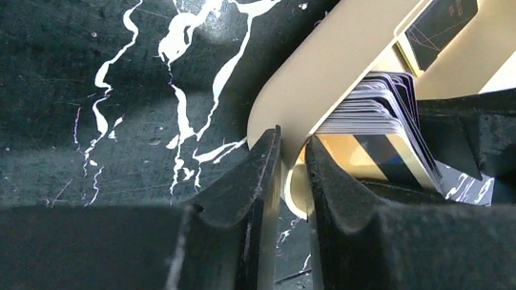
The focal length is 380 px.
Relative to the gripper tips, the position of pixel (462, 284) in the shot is lower.
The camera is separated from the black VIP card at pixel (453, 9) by 21.7 cm.
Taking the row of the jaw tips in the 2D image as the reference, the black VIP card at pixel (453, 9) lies above it.
